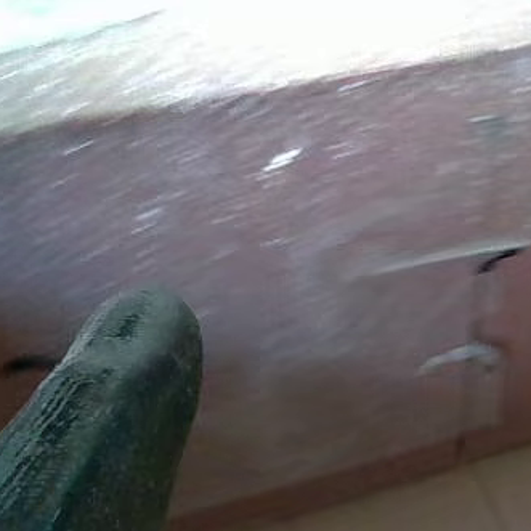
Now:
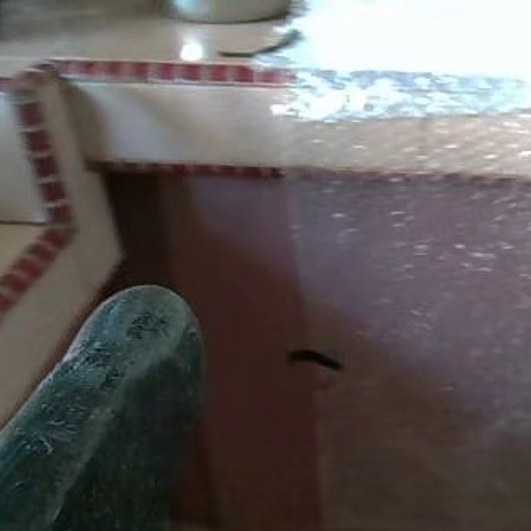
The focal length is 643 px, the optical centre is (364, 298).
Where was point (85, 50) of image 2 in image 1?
out of view
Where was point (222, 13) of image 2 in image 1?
out of view
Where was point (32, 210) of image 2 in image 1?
out of view
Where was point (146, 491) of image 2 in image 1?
on the gripper
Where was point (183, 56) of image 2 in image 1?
out of view
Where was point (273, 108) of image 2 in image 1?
out of view
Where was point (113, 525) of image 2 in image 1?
on the gripper
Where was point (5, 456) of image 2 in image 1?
on the gripper
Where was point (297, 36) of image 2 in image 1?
out of view
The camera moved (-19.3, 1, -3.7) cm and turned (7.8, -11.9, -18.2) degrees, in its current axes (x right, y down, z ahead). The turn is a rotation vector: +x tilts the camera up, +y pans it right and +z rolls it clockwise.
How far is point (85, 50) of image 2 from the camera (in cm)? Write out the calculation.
In image 1: out of view, so can't triangulate
Estimated depth ≈ 50.1 cm
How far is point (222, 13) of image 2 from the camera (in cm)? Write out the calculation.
In image 1: out of view, so can't triangulate
Estimated depth ≈ 56.1 cm
